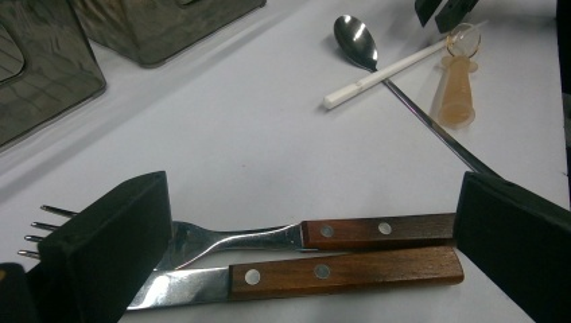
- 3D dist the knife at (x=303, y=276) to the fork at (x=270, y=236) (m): 0.025
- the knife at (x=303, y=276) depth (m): 0.115
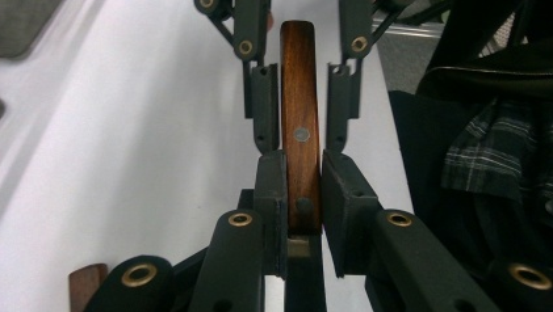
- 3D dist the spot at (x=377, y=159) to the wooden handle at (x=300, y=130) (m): 0.111
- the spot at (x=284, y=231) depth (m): 0.073
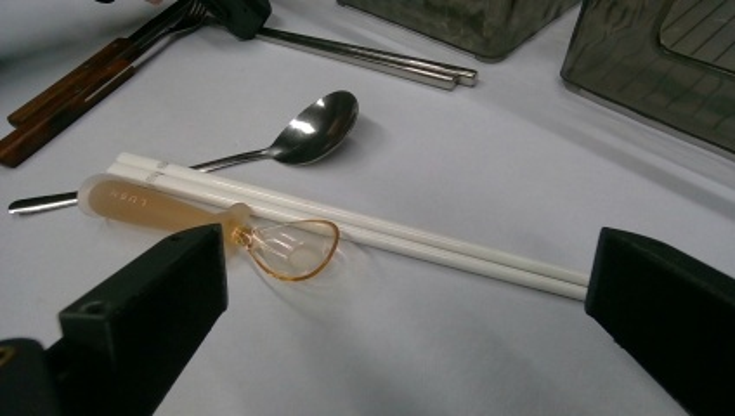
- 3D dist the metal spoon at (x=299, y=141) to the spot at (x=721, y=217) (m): 0.173
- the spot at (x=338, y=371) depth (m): 0.124
